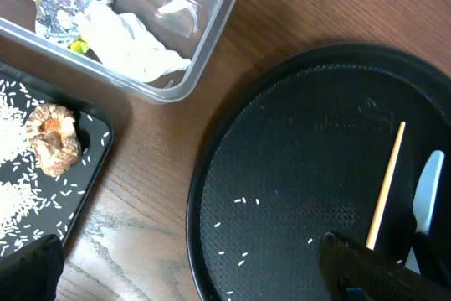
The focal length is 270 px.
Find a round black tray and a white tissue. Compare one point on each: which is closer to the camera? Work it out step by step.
Round black tray: pixel (296, 153), depth ≈ 28.6 cm
White tissue: pixel (131, 53), depth ≈ 24.4 cm
Comparison: 24.4 < 28.6
Answer: white tissue
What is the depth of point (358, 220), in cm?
29.5
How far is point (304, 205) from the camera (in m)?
0.287
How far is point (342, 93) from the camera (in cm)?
29.3
